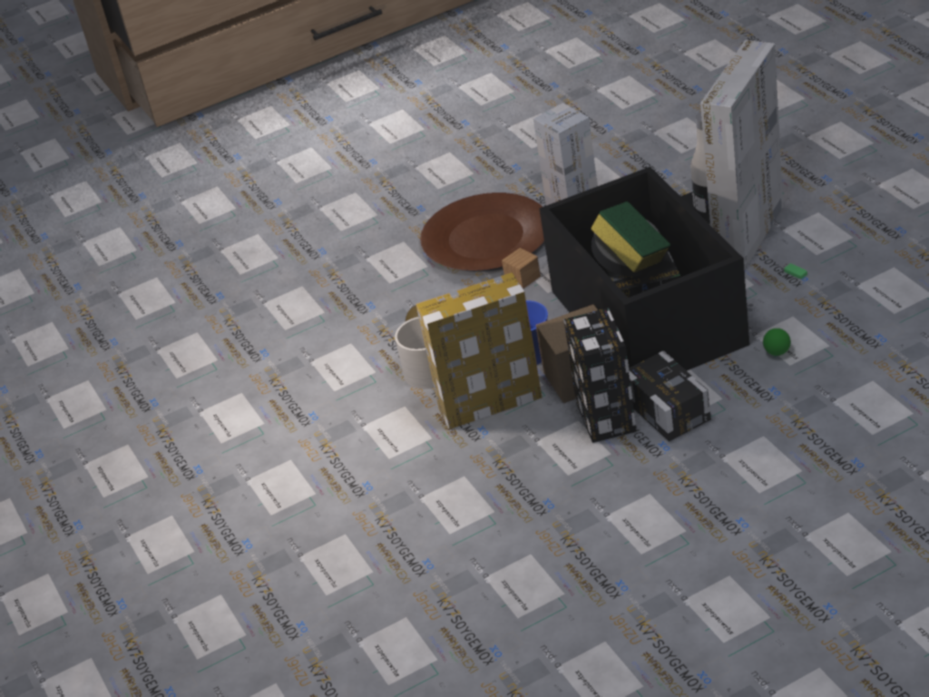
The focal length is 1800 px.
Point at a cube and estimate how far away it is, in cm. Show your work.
Position in the image: (523, 267)
Opposite edges: (512, 253), (532, 282)
Size in the image = √((532 − 512)² + (282 − 253)²) = 35 px
True size ≈ 5.9 cm
Distance from the camera = focal length × true size ÷ size in the image = 1800 × 5.9 ÷ 35 = 303.4 cm
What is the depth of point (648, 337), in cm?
270.5
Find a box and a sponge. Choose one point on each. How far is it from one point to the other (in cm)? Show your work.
Box: at (744, 148), depth ≈ 283.3 cm
Sponge: at (630, 237), depth ≈ 278.2 cm
Difference in the image plane ≈ 23.2 cm
Depth difference = 283.3 − 278.2 = 5.1 cm
Straight-line distance = √(difference in the image plane² + depth difference²) = √(23.2² + 5.1²) = 23.8 cm
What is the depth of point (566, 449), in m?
2.680
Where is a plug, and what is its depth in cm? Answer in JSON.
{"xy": [794, 270], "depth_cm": 291.2}
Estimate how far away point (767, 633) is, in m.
2.347
